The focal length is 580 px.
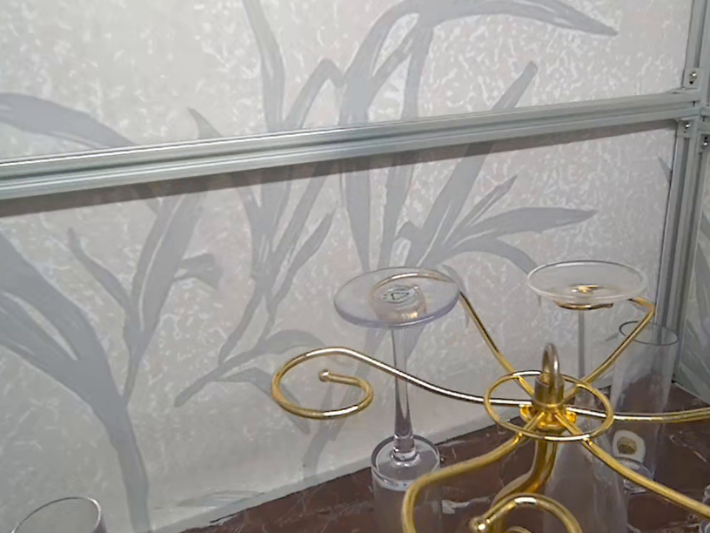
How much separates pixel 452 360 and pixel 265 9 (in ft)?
1.575

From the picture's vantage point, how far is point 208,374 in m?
0.674

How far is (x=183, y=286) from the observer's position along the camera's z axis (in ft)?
2.082

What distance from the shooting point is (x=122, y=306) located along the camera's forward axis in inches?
24.20

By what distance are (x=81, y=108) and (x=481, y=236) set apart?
490mm

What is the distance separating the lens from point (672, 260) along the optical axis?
903 mm

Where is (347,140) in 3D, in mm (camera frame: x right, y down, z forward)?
(-7, -125, 625)

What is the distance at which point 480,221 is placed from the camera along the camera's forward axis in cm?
76.8

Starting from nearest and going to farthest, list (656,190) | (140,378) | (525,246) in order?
(140,378)
(525,246)
(656,190)

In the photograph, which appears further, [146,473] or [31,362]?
[146,473]

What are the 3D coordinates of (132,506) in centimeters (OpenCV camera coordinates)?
(-25.4, 25.7, 67.6)

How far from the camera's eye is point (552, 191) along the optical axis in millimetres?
802

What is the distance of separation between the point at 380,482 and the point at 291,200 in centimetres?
36.1

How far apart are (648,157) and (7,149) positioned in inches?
31.99

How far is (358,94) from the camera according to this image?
2.152 ft

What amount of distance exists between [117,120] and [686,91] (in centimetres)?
74.3

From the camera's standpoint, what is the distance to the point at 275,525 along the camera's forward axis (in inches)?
26.03

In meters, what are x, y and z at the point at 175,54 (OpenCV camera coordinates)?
(-0.174, -0.192, 0.571)

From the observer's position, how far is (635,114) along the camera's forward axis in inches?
31.13

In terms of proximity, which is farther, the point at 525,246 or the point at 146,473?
the point at 525,246

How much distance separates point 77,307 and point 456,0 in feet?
1.702

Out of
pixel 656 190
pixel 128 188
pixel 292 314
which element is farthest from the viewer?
pixel 656 190
